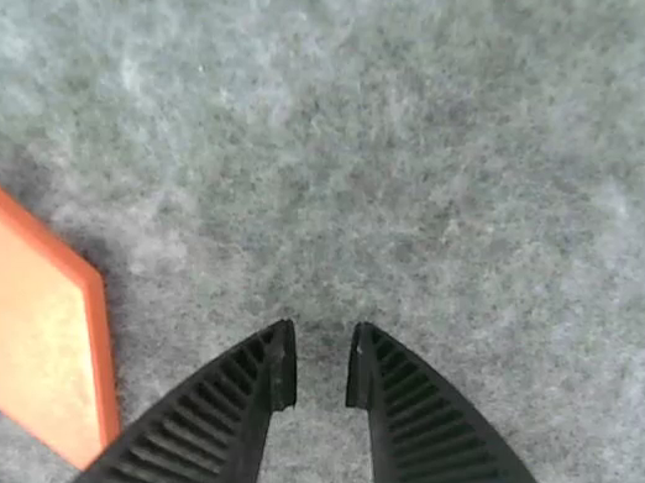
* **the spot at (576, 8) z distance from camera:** 11cm
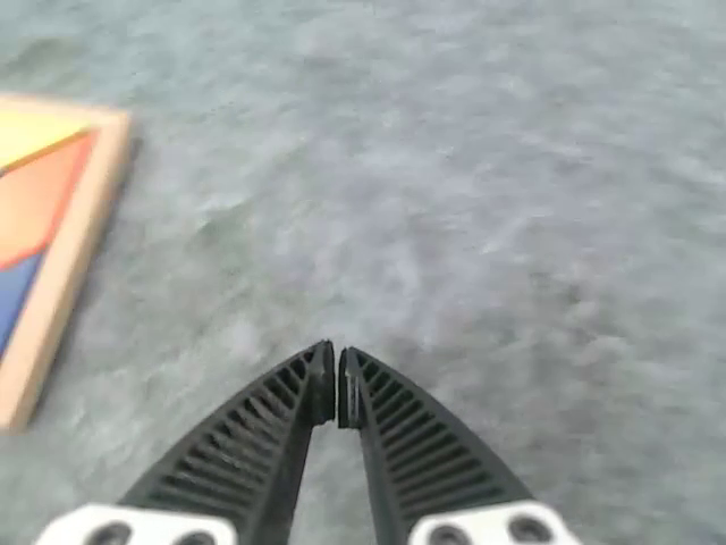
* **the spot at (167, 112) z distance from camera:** 20cm
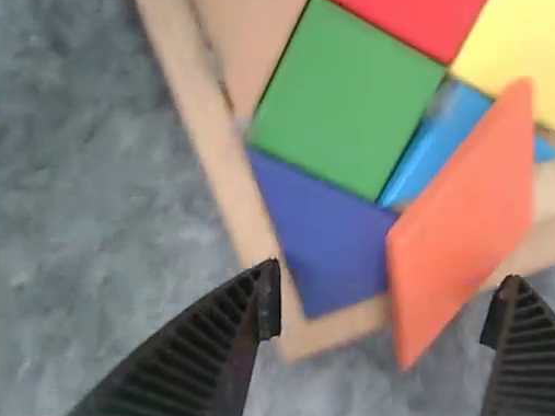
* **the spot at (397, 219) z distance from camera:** 12cm
